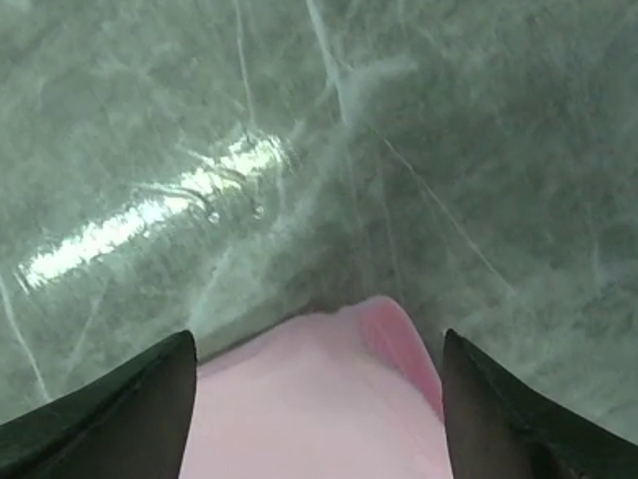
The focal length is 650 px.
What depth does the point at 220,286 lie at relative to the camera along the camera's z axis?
0.19m

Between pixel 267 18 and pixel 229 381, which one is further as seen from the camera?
pixel 229 381

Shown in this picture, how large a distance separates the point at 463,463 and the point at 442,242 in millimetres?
74

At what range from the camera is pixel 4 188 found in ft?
0.64

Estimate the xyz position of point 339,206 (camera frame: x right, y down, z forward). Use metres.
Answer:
(0.006, -0.009, 0.180)

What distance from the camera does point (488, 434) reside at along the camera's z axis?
9.6cm

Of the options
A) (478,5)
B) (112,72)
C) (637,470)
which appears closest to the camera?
(637,470)

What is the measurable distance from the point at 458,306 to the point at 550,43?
0.240ft

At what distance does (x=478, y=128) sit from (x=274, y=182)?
0.188ft

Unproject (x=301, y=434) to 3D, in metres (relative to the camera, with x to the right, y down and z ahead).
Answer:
(-0.005, 0.061, 0.200)

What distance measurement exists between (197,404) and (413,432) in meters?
0.07

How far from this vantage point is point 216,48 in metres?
0.17

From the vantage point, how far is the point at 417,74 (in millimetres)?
167

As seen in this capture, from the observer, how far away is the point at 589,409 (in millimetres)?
182

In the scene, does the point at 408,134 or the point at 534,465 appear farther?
the point at 408,134

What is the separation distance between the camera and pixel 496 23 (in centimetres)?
16.1

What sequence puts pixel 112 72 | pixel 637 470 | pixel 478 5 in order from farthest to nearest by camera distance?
pixel 112 72 → pixel 478 5 → pixel 637 470

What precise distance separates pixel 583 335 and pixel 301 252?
8.3 cm

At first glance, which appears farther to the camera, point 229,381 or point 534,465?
point 229,381

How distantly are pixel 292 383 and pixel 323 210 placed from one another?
5.5 centimetres

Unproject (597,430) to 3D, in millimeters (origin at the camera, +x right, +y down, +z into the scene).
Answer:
(39, 27, 87)

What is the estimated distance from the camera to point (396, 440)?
0.640 ft

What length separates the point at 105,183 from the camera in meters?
0.19
